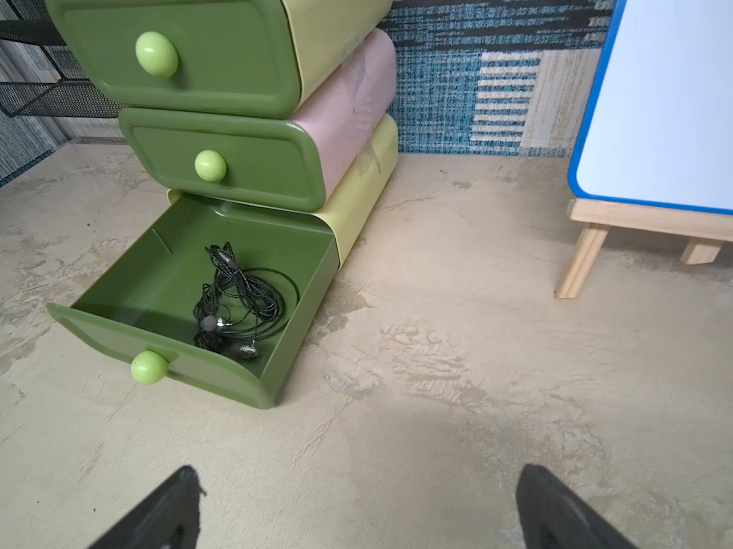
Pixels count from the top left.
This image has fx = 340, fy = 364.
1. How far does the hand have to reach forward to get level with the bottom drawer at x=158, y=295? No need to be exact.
roughly 25 cm
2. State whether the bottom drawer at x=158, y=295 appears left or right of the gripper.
left
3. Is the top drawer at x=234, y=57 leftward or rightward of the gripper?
left
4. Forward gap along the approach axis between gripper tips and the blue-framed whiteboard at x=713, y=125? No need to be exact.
roughly 18 cm
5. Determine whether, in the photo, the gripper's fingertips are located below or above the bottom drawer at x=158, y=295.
below
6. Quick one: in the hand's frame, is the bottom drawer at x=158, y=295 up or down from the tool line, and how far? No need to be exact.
down: 7 cm
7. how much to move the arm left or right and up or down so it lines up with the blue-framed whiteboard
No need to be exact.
right: 23 cm, then up: 8 cm
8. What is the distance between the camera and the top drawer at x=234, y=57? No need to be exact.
roughly 22 cm
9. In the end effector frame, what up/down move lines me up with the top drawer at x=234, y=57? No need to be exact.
up: 12 cm
